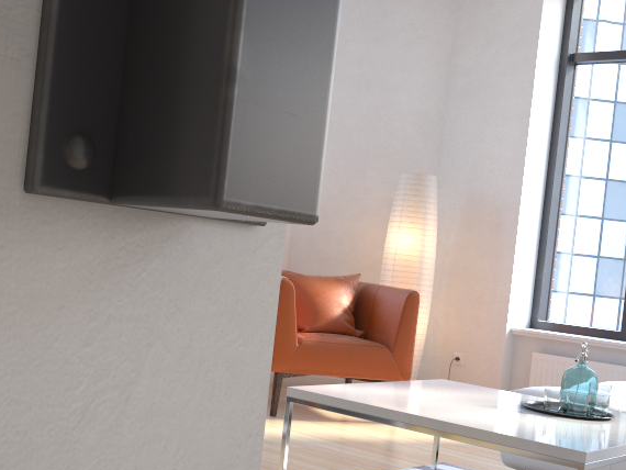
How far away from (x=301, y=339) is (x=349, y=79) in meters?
2.21

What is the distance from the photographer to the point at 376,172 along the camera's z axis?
22.8ft

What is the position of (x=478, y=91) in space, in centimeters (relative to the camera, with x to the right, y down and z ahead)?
(113, -98, 687)

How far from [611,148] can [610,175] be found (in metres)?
0.18

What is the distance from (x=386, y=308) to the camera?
5.89 m

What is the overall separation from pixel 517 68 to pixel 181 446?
6.59 meters

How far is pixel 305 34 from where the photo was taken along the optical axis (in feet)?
1.09

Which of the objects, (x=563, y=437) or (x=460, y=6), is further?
(x=460, y=6)

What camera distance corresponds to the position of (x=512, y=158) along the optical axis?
6.67m

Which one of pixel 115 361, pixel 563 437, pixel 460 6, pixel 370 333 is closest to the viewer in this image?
pixel 115 361

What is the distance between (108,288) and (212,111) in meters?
0.08

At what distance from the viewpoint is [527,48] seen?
21.9 feet

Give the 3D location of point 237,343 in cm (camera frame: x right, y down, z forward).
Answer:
(-3, 4, 40)

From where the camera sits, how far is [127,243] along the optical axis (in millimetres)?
349

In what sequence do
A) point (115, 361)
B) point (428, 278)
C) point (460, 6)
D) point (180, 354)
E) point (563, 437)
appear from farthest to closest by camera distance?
point (460, 6) → point (428, 278) → point (563, 437) → point (180, 354) → point (115, 361)

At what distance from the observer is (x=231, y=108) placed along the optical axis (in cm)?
31

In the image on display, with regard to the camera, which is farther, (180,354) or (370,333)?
(370,333)

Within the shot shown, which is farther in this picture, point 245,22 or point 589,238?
point 589,238

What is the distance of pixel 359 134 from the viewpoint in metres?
6.93

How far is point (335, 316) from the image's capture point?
5.88 m

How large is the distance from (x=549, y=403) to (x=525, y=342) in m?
3.16

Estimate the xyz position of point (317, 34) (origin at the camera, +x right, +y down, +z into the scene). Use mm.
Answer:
(1, -68, 337)

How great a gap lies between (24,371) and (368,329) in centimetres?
577
